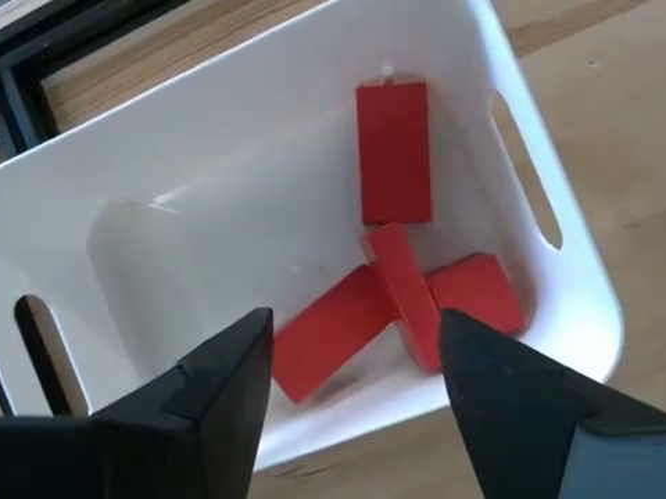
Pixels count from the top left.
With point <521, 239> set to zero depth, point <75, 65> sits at 3 centimeters.
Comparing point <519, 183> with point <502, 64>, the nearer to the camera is point <502, 64>.
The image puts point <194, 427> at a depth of 6 centimeters.
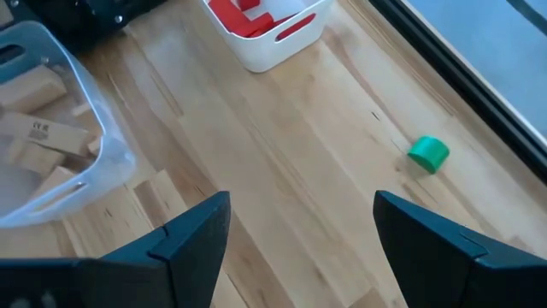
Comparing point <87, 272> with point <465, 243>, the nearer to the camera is point <87, 272>.
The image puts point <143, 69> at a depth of 38 centimeters.
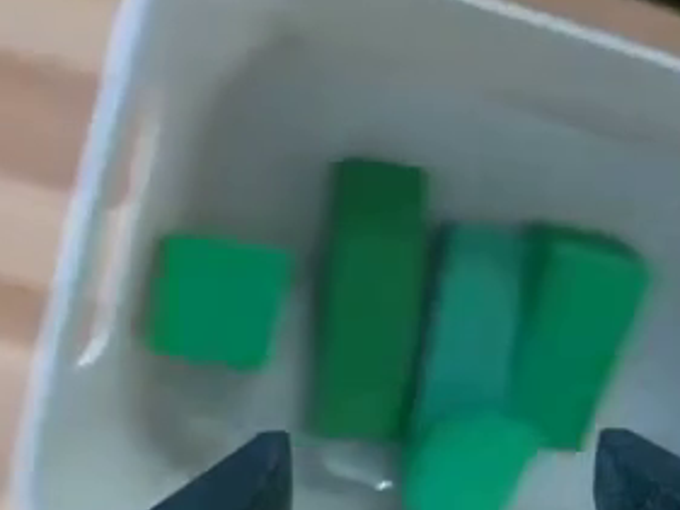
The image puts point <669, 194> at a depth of 23 centimeters.
